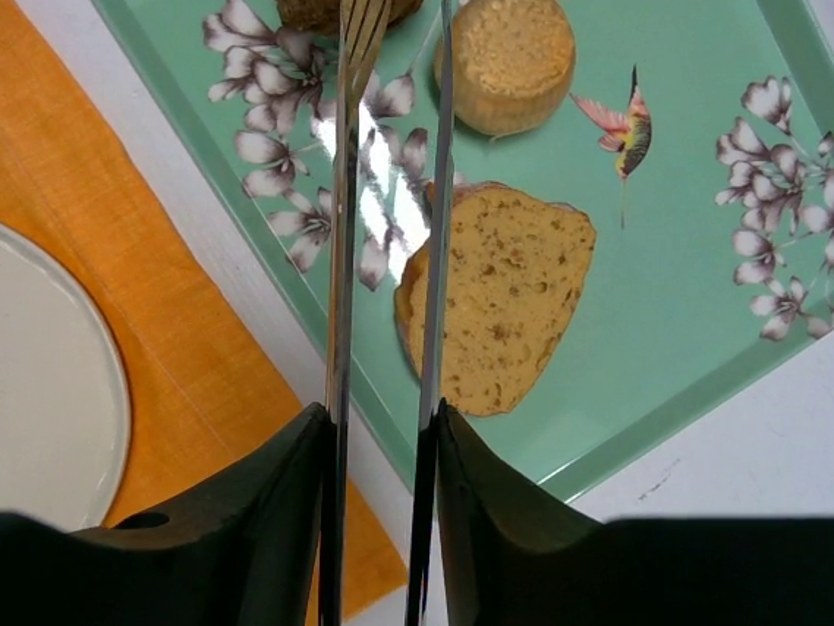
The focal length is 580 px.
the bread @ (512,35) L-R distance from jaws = Right 2.1 inches.
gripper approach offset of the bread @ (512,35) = 7.5 inches.
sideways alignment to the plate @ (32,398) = Left 7.1 inches.
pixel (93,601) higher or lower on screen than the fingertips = Lower.
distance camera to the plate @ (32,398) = 11.1 inches.
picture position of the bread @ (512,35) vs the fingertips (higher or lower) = Higher.
